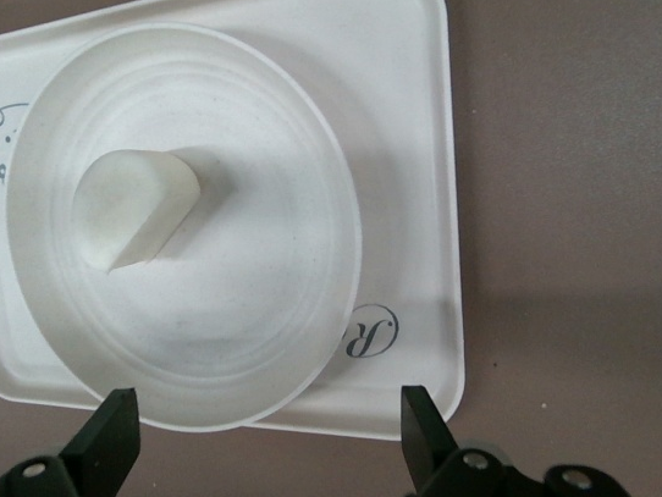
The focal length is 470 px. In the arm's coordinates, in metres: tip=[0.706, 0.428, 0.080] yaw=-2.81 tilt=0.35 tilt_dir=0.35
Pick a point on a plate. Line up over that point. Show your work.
Plate: pixel (220, 327)
Going straight down, the gripper lands at: (320, 338)
Error right in the image ≈ -0.059 m
Error up in the image ≈ -0.006 m, after correcting for the viewing angle (in raw pixels, the point is above the landing spot)
Image right, in the arm's axes = (cos(yaw), sin(yaw)) = (cos(-2.81), sin(-2.81)) = (-0.946, -0.326)
Image up, in the arm's axes = (-sin(yaw), cos(yaw)) = (0.326, -0.946)
Move = error right · image right + error up · image up = -0.059 · (-0.946, -0.326) + (-0.006) · (0.326, -0.946) = (0.054, 0.025) m
Target = tip + move = (0.706, 0.428) + (0.054, 0.025) = (0.760, 0.453) m
Distance to move = √(0.054² + 0.025²) = 0.060 m
Lined up to begin with (within 0.02 m)? 0.060 ≥ 0.02, so no
